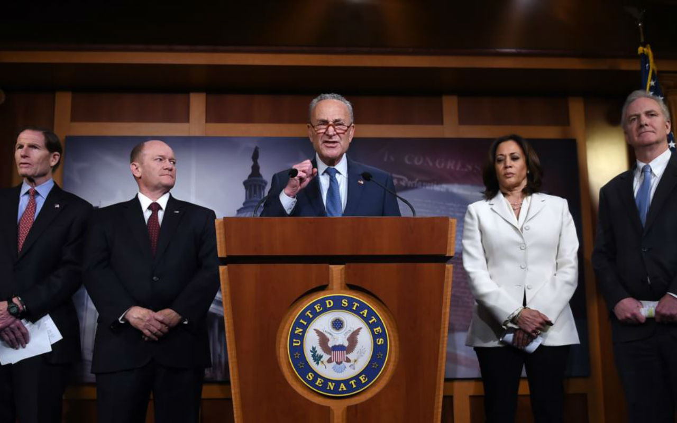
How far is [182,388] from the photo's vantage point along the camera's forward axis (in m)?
2.64

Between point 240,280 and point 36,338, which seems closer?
point 240,280

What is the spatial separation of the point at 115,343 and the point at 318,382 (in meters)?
1.22

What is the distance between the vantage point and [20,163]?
10.0ft

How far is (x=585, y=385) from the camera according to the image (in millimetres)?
3949

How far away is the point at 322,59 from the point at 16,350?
2.19m

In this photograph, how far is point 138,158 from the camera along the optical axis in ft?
9.76

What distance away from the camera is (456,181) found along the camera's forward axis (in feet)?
13.4

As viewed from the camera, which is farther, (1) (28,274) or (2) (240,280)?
(1) (28,274)

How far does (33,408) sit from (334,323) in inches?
66.7

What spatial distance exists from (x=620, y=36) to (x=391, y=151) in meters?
1.47

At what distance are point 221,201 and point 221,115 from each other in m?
0.57

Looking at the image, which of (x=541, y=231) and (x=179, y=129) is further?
(x=179, y=129)

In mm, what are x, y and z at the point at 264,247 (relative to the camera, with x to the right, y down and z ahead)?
(-193, 94, 1724)

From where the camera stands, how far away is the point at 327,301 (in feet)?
5.61

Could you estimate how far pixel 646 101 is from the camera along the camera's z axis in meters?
2.87

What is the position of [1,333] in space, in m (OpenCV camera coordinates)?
(-1.41, 0.51, 2.77)

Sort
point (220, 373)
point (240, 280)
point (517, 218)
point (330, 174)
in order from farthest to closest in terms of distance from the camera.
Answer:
1. point (220, 373)
2. point (517, 218)
3. point (330, 174)
4. point (240, 280)

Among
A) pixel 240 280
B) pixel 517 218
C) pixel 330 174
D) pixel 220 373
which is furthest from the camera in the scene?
pixel 220 373

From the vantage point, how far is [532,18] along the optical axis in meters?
3.58

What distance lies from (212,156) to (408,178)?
1.20 m

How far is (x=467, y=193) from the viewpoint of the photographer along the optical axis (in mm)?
4074

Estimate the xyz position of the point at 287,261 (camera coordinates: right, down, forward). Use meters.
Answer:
(-0.13, 0.13, 1.74)
